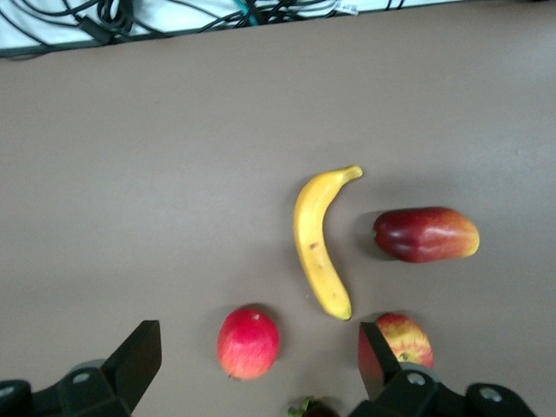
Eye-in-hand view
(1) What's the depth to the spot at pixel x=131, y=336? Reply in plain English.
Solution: It's roughly 13 centimeters from the lens.
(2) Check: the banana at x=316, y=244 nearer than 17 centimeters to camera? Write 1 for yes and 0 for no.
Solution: 0
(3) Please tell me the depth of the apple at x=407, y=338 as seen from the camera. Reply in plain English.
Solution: It's about 37 centimeters away.
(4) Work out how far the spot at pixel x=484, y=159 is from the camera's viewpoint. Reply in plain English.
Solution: Roughly 42 centimeters.
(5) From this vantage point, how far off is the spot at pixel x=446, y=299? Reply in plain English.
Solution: Close to 43 centimeters.
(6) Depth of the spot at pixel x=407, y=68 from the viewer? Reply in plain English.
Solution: 42 centimeters from the camera.
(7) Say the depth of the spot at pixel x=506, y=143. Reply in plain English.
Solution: It's 42 centimeters away.
